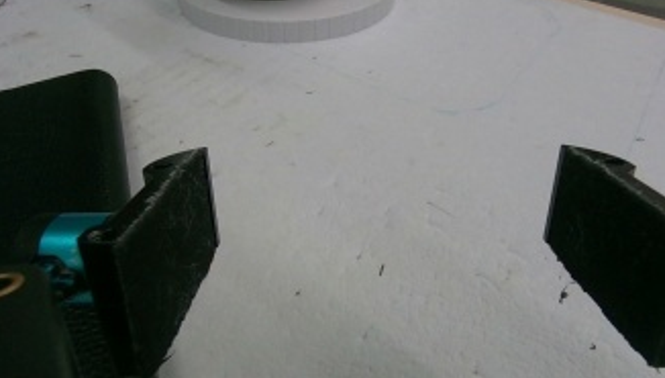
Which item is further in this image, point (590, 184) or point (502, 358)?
point (502, 358)

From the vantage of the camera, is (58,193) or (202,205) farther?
(58,193)

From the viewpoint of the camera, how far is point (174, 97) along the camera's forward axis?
0.822ft

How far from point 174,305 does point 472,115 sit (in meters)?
0.195

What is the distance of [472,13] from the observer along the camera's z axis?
0.334 m

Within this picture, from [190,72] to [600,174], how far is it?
0.781 ft

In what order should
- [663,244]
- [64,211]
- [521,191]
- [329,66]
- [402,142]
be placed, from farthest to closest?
[329,66]
[402,142]
[521,191]
[64,211]
[663,244]

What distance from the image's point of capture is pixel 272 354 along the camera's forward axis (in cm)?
14.4

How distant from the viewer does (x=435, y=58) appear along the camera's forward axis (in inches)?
11.13

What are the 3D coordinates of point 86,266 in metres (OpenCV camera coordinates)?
(-0.038, 0.012, 0.070)

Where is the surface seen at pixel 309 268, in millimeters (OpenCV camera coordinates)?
(-9, 30, 168)

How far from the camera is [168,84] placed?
260mm

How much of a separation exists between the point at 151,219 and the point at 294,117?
16.3 centimetres

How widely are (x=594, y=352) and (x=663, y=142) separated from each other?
0.461 ft

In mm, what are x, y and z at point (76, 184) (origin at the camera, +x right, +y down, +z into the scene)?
(-99, -2, 174)

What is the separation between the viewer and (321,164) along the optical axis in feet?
0.690

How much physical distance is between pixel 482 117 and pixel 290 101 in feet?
0.345

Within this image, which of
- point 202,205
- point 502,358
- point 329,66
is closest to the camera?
point 202,205

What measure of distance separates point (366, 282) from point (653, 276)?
10.0cm

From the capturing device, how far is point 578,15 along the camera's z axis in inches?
13.09

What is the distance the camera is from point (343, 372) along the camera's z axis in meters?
0.139

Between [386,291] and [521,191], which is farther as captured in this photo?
[521,191]

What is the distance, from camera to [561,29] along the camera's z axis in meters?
0.314
